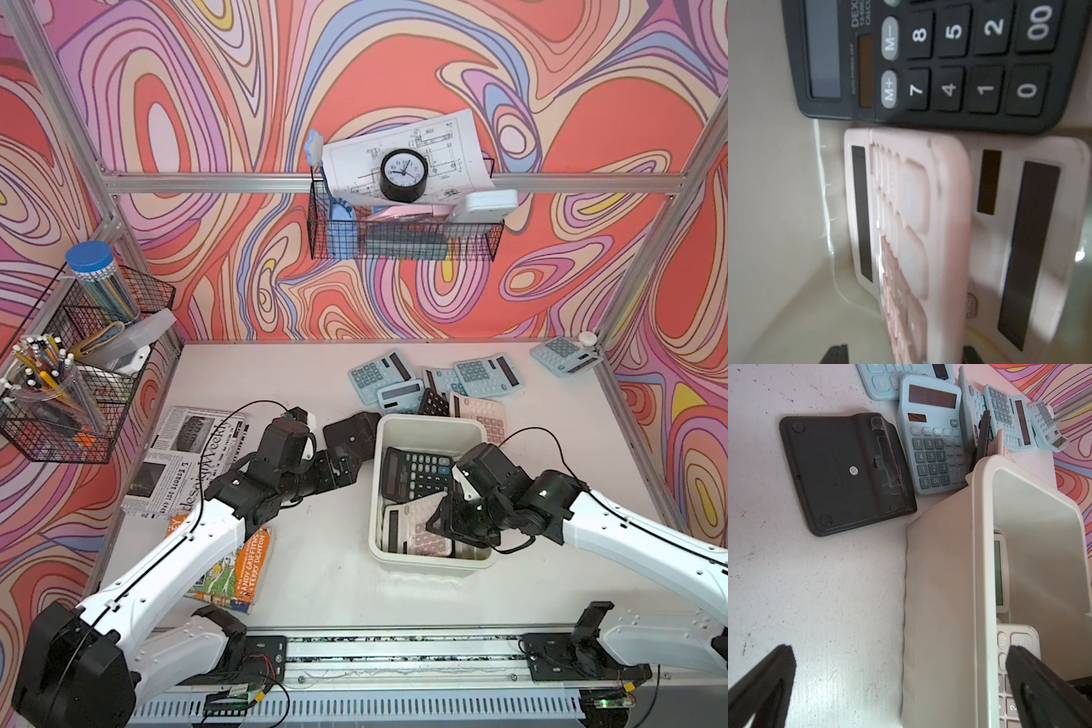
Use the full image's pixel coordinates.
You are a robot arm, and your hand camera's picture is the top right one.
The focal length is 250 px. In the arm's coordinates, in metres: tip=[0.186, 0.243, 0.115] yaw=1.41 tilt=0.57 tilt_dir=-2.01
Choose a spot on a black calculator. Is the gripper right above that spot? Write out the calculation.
Black calculator: pixel (947, 58)
Where the gripper would land: (962, 284)
Gap right in the image: about -0.014 m
Gap up in the image: about 0.107 m
Image right, in the arm's axes = (cos(yaw), sin(yaw)) = (cos(1.41), sin(1.41)) = (0.160, 0.987)
Image up, in the arm's axes = (-sin(yaw), cos(yaw)) = (-0.987, 0.160)
Move = gap right * image right + gap up * image up = -0.014 * (0.160, 0.987) + 0.107 * (-0.987, 0.160) = (-0.108, 0.003) m
Goal = tip + move = (0.186, 0.243) + (-0.108, 0.003) = (0.078, 0.246) m
Distance to move = sqrt((-0.108)^2 + 0.003^2) = 0.108 m
Lined up (within 0.02 m)? 0.108 >= 0.02, so no
